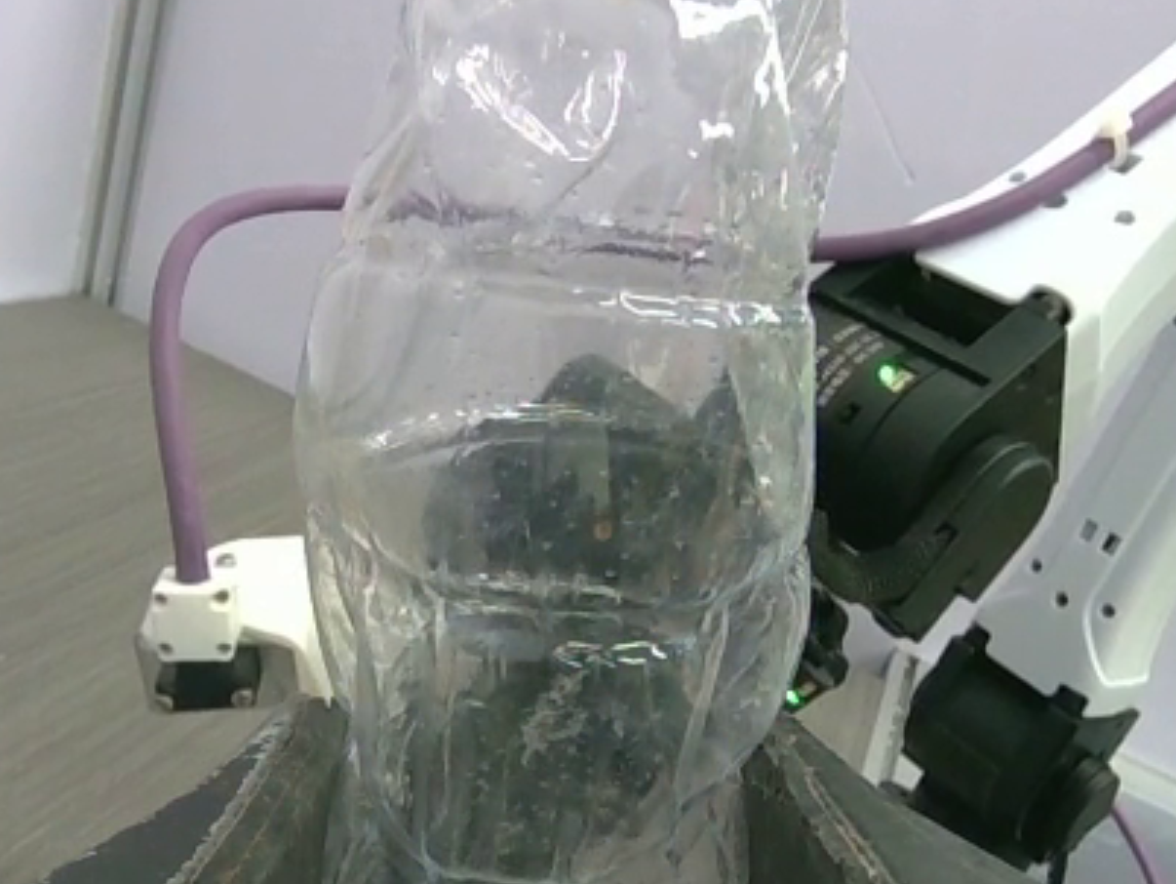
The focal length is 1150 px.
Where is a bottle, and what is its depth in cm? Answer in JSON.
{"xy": [554, 393], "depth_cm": 11.3}
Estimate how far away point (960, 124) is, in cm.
70.1
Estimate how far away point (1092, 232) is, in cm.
29.5
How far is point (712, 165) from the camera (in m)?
0.11
